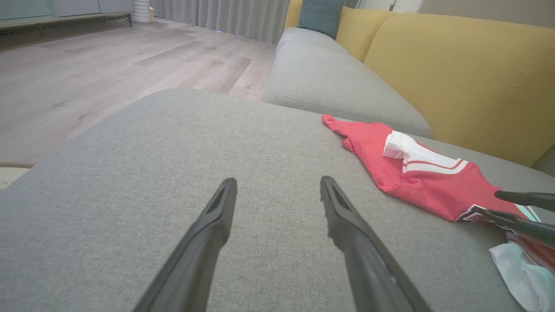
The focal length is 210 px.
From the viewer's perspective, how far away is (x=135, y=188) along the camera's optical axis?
21.2 centimetres

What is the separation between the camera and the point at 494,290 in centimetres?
19.7

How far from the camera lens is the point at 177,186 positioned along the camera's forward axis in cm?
22.2

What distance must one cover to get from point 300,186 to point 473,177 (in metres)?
0.27

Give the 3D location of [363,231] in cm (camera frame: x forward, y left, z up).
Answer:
(7.1, -2.9, -2.2)

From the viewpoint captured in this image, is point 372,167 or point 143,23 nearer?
point 372,167

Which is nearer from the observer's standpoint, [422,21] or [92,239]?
[92,239]

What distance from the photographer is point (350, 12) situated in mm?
2064

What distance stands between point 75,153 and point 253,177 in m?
0.22

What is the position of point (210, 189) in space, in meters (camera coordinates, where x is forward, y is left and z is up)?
(0.226, 0.072, -0.026)

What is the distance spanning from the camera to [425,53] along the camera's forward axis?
85.0cm

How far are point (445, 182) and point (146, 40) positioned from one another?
8.503 feet

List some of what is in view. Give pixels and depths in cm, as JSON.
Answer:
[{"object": "garment", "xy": [425, 182], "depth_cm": 27.2}, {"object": "teal pillow", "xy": [321, 15], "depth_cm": 231.3}, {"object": "yellow backrest", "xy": [455, 78], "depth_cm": 67.4}]

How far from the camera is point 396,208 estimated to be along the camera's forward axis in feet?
0.83

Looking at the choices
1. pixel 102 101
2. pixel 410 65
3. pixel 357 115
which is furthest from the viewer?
pixel 102 101

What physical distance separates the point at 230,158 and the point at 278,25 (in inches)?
143.73

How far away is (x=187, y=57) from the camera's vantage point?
6.047 ft

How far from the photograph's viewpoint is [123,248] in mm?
168
